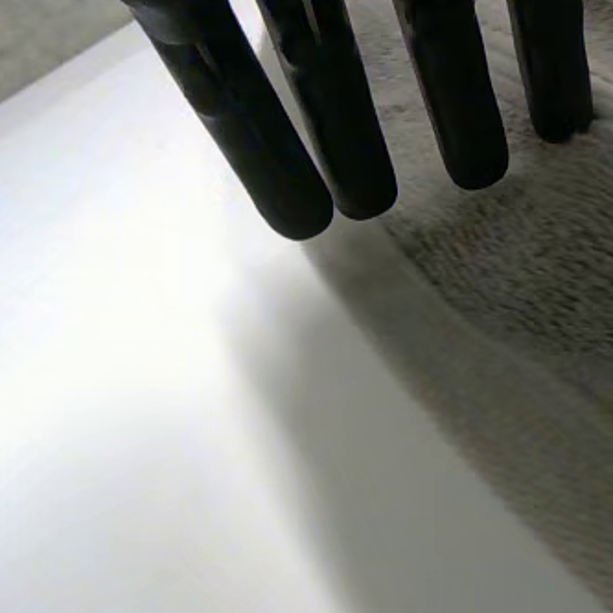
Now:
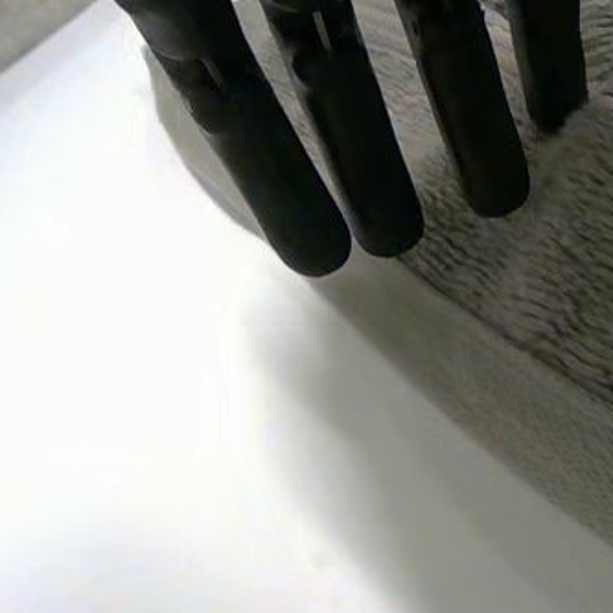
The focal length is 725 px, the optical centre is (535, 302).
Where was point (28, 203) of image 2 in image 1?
[122, 164]
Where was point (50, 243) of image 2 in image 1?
[140, 208]
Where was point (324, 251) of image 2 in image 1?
moved
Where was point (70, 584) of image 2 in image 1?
[124, 584]
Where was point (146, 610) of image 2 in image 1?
out of view
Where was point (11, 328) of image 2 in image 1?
[92, 290]
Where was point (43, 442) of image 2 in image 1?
[111, 418]
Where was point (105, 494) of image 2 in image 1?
[171, 488]
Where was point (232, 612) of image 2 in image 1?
out of view
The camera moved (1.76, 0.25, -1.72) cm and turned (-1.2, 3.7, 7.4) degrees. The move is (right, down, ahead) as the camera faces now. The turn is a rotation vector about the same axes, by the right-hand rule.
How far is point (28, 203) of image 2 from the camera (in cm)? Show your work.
Same point in image 1: (122, 164)
Lens distortion: too large to triangulate
Estimated depth ≈ 32.2 cm
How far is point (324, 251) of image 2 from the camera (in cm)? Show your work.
Same point in image 1: it moved, so can't triangulate
Estimated depth ≈ 12.8 cm
